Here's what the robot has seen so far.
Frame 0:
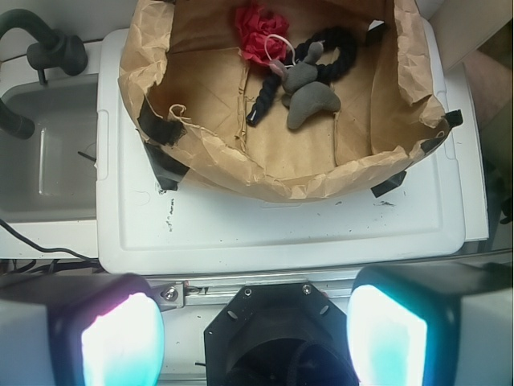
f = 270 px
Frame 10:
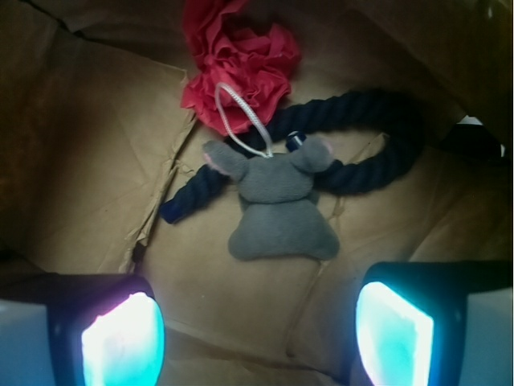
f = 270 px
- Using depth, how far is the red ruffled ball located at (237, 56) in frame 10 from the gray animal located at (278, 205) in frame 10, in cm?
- about 7.4 centimeters
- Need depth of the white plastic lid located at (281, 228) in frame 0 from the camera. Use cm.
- about 29.0 centimeters
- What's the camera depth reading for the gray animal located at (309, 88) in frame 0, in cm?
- about 27.3 centimeters
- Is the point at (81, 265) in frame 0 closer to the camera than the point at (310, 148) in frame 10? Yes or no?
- no
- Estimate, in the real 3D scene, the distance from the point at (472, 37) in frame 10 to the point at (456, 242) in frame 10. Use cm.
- about 8.2 centimeters
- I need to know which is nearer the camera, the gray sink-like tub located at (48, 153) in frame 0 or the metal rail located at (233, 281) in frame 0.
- the metal rail
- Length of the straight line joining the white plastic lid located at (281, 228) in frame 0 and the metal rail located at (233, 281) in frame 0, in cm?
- about 7.8 centimeters
